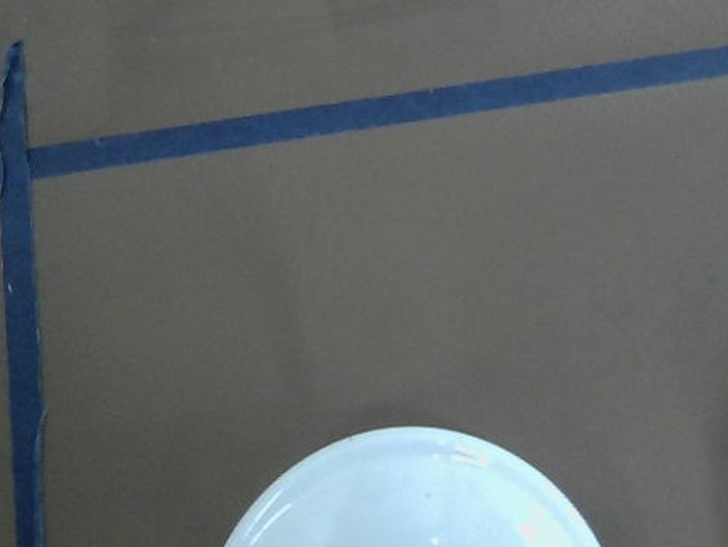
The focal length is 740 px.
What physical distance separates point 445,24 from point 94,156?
116mm

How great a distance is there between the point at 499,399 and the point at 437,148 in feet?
0.252

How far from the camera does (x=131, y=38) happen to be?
23.1 cm

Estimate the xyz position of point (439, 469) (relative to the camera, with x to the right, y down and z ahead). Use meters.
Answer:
(0.020, 0.052, 0.200)

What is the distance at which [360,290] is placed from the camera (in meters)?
0.217

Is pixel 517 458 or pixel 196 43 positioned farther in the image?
pixel 196 43

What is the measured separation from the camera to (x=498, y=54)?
22.9 centimetres

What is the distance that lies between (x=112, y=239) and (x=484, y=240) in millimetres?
110

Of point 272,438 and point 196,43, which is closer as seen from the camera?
point 272,438

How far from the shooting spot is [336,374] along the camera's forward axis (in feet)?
0.698

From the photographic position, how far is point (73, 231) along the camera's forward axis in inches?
8.68

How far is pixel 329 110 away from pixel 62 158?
3.22 inches

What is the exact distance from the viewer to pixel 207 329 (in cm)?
21.5

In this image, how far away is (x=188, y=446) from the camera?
21.0 centimetres

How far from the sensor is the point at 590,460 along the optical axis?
0.208 metres

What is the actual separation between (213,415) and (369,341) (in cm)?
4.9

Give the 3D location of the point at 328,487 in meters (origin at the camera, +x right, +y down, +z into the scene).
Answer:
(-0.009, 0.057, 0.199)

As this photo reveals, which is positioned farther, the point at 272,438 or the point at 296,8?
the point at 296,8

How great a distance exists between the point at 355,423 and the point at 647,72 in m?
0.141

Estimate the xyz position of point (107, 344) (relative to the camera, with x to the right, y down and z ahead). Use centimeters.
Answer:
(-7.4, 2.0, 21.5)

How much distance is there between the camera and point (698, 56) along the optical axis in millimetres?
229
